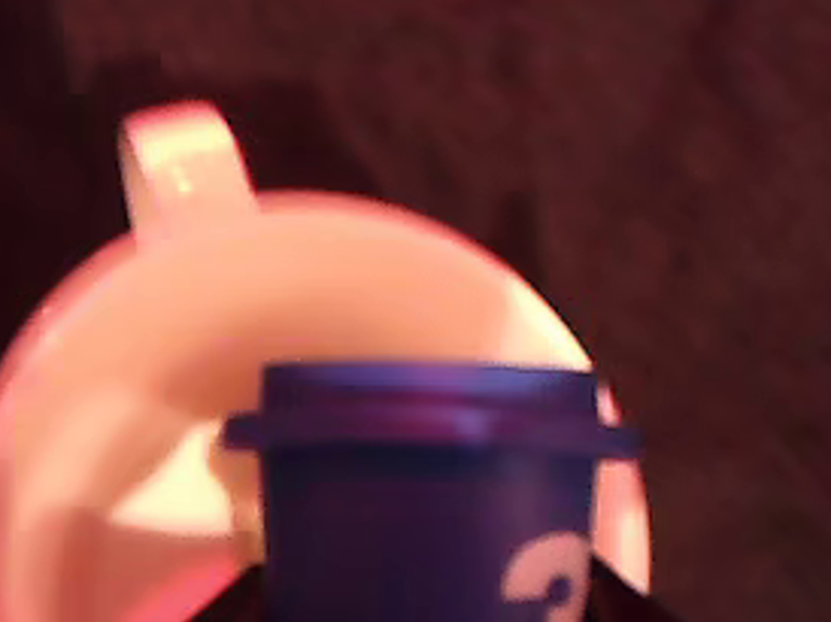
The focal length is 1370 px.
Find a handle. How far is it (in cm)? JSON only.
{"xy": [183, 165], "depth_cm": 18.8}
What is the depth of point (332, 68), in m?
0.269
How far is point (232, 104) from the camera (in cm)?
26.4
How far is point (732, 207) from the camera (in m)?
0.271
